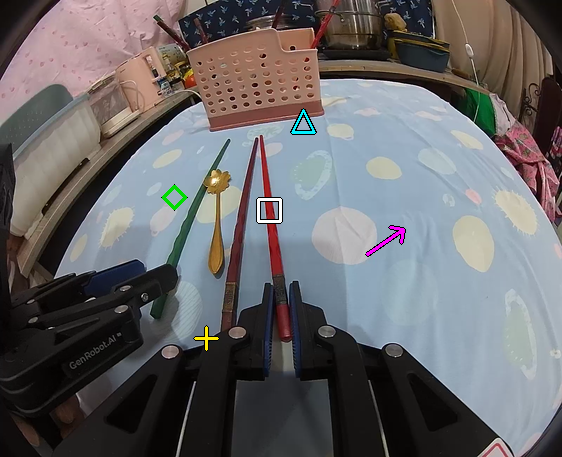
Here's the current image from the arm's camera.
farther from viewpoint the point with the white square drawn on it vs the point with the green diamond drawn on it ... The point with the green diamond drawn on it
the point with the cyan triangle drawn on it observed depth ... 27.1 cm
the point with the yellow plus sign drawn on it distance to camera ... 11.7 cm
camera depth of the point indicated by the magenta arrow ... 13.8 cm
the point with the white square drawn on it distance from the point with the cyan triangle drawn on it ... 17.7 cm
